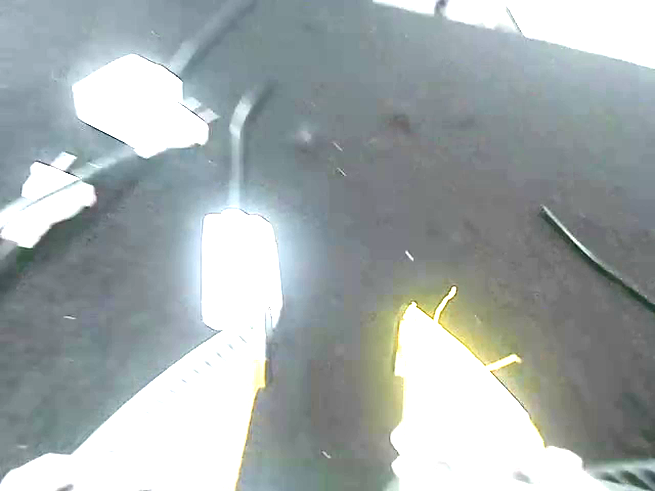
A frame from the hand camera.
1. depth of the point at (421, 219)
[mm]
265 millimetres.
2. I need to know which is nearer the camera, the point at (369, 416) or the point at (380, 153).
The point at (369, 416).
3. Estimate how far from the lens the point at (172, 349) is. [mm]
188 millimetres.
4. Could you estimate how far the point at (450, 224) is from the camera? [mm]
268 millimetres.
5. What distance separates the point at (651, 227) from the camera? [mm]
304 millimetres.
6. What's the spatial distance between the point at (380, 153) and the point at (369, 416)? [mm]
158 millimetres.
